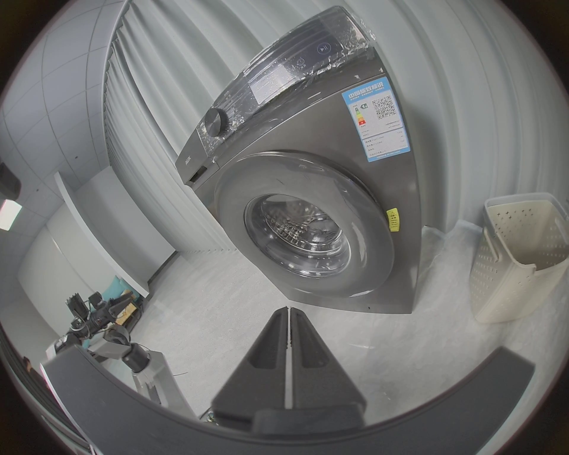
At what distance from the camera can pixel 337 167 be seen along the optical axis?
241 millimetres

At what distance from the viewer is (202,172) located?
0.394 m

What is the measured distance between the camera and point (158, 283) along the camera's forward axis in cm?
248.8

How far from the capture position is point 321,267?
47.2 cm

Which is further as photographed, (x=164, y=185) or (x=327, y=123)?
(x=164, y=185)

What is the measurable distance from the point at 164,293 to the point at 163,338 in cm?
108.9

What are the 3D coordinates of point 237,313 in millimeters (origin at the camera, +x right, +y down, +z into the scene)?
(-318, 584, 923)

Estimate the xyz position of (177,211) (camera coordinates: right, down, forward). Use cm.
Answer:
(-136.4, -19.5, 170.4)

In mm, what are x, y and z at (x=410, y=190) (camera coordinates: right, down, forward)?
(206, -59, 205)

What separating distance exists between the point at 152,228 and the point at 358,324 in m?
4.064

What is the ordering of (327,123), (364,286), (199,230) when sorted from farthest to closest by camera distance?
1. (199,230)
2. (364,286)
3. (327,123)

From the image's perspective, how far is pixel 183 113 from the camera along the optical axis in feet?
2.458

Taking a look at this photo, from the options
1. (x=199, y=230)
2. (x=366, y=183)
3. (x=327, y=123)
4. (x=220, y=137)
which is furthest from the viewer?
(x=199, y=230)

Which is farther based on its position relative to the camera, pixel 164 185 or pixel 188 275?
pixel 188 275

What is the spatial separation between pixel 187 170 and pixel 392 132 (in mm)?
511

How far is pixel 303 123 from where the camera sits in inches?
8.39

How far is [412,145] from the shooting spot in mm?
165

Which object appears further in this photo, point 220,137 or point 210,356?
point 210,356

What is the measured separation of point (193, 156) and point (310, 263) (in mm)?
482

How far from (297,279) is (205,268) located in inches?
65.74

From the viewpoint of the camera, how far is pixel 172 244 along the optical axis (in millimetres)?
3060

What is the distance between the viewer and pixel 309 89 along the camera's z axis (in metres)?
0.172

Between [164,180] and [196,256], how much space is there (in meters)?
1.404
